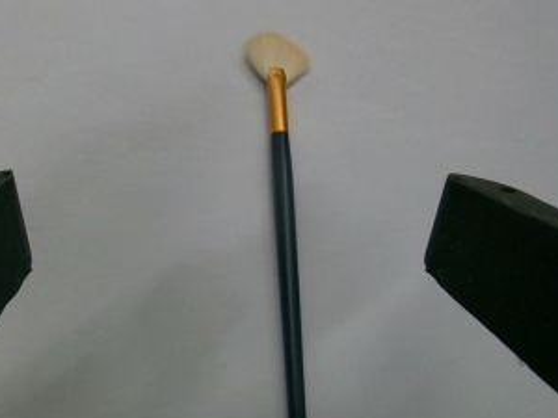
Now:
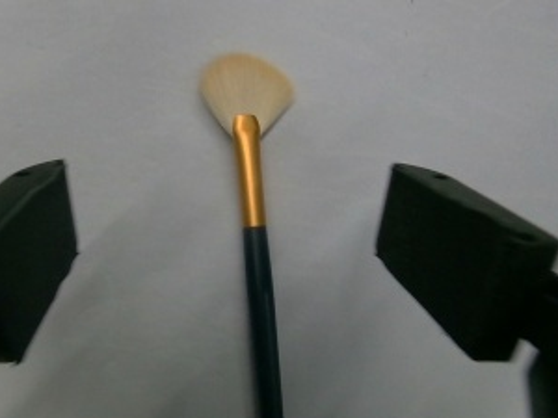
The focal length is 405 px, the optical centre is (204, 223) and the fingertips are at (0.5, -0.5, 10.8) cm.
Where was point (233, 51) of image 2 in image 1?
[270, 31]
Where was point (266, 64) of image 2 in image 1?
[293, 44]
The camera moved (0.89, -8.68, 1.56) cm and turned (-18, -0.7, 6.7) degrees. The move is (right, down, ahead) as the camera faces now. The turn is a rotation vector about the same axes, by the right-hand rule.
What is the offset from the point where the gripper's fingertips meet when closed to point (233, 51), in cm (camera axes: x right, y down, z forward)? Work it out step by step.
In image 1: (270, 31)
Lens distortion: small
Corrected for the turn = (270, 31) rotated by (18, 0.7, -6.7) degrees = (255, -169)
Disparity in y = -169 − 51 = -220 px
Pixels from centre = -169 − 223 = -392 px
Depth = (focal length × move down − pixels from centre × move ahead) ÷ disparity = (405 × (-8.68) − (-392) × 1.56) ÷ (-220) = (-3515.4 − (-611.52)) ÷ (-220) = -2903.88 ÷ (-220) = 13.2 cm
Right of the camera = (x − centre x) × depth ÷ focal length = (233 − 204) × 13.2 ÷ 405 = 0.9 cm
Down from the camera = (y − centre y) × depth ÷ focal length = (51 − 223) × 13.2 ÷ 405 = -5.6 cm
Offset = (right, down, depth) − fingertips = (0.9, -5.6, 13.2) − (0.5, -0.5, 10.8) = (0.4, -5.1, 2.4) cm
Would closing now pinch that exact spot? no
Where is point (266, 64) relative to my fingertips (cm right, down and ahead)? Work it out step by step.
In image 1: (293, 44)
Lens distortion: small
Corrected for the turn = (293, 44) rotated by (18, 0.7, -6.7) degrees = (284, -153)
Disparity in y = -153 − 64 = -217 px
Pixels from centre = -153 − 223 = -376 px
Depth = (focal length × move down − pixels from centre × move ahead) ÷ disparity = (405 × (-8.68) − (-376) × 1.56) ÷ (-217) = (-3515.4 − (-586.56)) ÷ (-217) = -2928.84 ÷ (-217) = 13.5 cm
Right of the camera = (x − centre x) × depth ÷ focal length = (266 − 204) × 13.5 ÷ 405 = 2.1 cm
Down from the camera = (y − centre y) × depth ÷ focal length = (64 − 223) × 13.5 ÷ 405 = -5.3 cm
Offset = (right, down, depth) − fingertips = (2.1, -5.3, 13.5) − (0.5, -0.5, 10.8) = (1.6, -4.8, 2.7) cm
Would closing now pinch that exact spot? no
